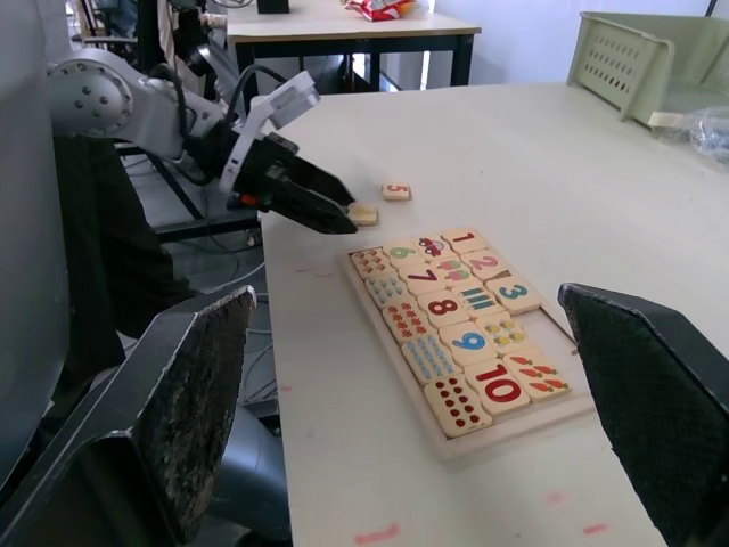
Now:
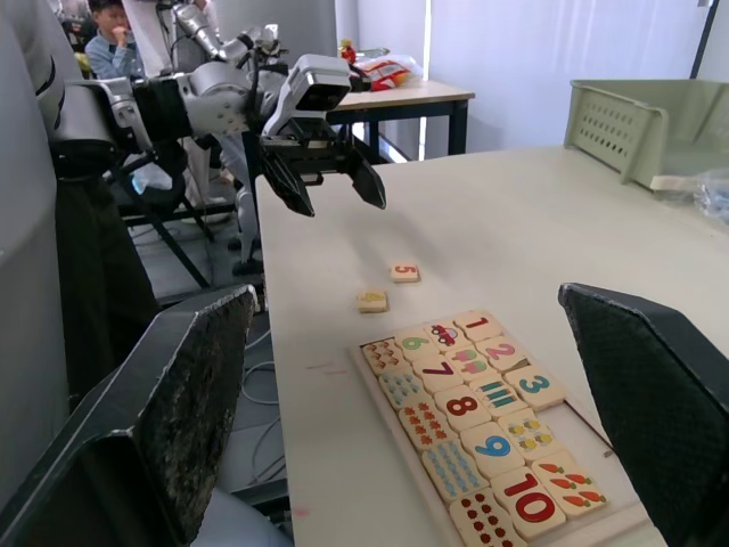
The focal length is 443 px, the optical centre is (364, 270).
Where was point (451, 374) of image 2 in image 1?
[435, 280]
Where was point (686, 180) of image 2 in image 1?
[684, 117]
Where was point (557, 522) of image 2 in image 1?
[521, 403]
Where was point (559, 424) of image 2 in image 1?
[533, 326]
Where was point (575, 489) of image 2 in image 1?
[541, 377]
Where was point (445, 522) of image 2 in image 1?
[419, 400]
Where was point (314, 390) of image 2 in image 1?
[303, 290]
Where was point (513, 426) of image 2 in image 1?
[489, 325]
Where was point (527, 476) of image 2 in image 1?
[498, 366]
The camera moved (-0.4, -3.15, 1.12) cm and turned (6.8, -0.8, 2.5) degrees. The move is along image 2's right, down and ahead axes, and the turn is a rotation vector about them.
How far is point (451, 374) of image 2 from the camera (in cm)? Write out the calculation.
Same point in image 1: (435, 280)
Lens distortion: small
With the camera's turn undone = (435, 280) rotated by (-6.8, 0.8, -2.5) degrees = (444, 330)
Parallax in y = 330 - 374 = -44 px
Pixels from centre = 330 - 270 = 60 px
Depth = (focal length * move down - pixels from centre * move ahead) / parallax = (443 * (-3.15) - 60 * 1.12) / (-44) = (-1395.45 - 67.2) / (-44) = -1462.65 / (-44) = 33.2 cm
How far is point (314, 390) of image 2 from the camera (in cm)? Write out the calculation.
Same point in image 1: (303, 290)
Lens distortion: small
With the camera's turn undone = (303, 290) rotated by (-6.8, 0.8, -2.5) degrees = (311, 346)
Parallax in y = 346 - 390 = -44 px
Pixels from centre = 346 - 270 = 76 px
Depth = (focal length * move down - pixels from centre * move ahead) / parallax = (443 * (-3.15) - 76 * 1.12) / (-44) = (-1395.45 - 85.12) / (-44) = -1480.57 / (-44) = 33.6 cm
